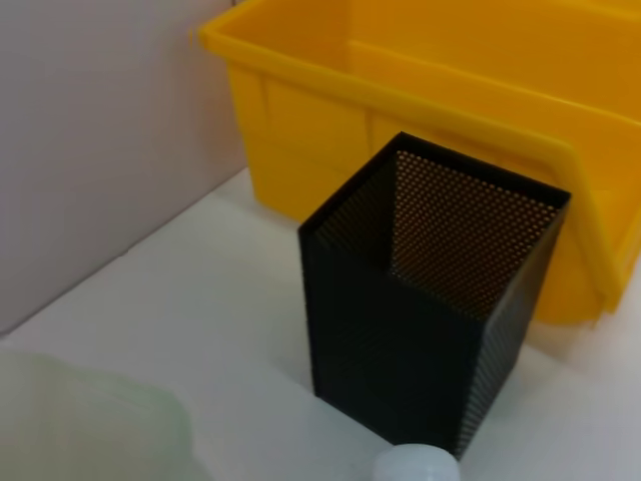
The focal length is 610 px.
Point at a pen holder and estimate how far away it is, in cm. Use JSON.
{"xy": [431, 302], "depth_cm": 20.1}
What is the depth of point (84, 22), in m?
0.28
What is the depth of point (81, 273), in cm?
35.6
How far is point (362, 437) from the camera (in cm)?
28.7
